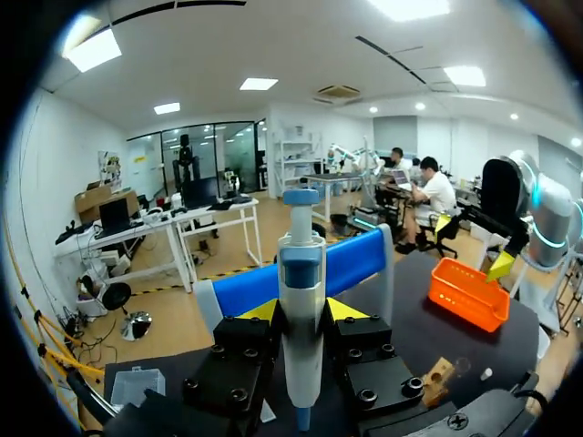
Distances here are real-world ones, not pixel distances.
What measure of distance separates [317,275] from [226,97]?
4695mm

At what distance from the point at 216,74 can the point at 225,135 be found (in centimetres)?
293.2

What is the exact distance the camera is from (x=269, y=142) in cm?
452.5

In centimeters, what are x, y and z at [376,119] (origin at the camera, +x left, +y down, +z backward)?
(-251.4, -356.6, -531.5)

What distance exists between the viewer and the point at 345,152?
8.440 feet

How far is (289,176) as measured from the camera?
4.633 meters

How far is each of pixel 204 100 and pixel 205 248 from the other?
331.1cm

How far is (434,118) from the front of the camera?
3.686 m

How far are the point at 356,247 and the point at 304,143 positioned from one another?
15.974 feet

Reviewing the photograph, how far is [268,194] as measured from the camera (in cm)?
555.7

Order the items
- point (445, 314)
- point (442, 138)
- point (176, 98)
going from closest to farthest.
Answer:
point (445, 314) → point (176, 98) → point (442, 138)

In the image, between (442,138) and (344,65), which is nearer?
(344,65)

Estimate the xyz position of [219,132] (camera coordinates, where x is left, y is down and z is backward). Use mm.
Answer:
(2340, -2772, -4793)

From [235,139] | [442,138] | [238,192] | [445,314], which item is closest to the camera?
[445,314]

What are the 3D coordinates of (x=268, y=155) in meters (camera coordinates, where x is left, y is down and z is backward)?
(0.828, -1.865, -4.694)

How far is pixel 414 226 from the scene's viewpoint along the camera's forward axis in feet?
6.770

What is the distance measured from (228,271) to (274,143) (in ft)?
11.725

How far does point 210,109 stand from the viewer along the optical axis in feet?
13.170

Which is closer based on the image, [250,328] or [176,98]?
[250,328]

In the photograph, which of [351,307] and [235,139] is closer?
[351,307]

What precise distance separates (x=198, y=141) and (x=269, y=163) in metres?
2.228

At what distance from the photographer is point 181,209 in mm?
1488

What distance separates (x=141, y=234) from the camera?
46.92 inches
